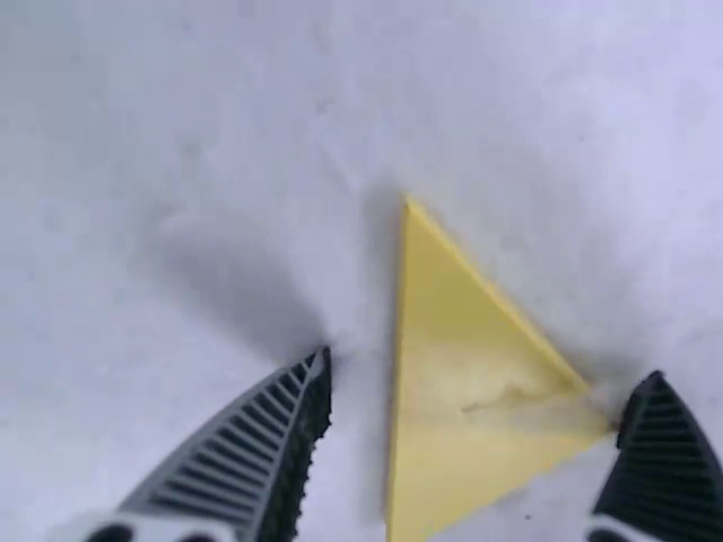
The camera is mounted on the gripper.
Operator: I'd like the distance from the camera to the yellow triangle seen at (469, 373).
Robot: 11.8 centimetres.
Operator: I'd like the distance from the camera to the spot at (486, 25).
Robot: 8.3 centimetres.
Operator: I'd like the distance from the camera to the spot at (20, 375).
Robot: 13.0 centimetres.
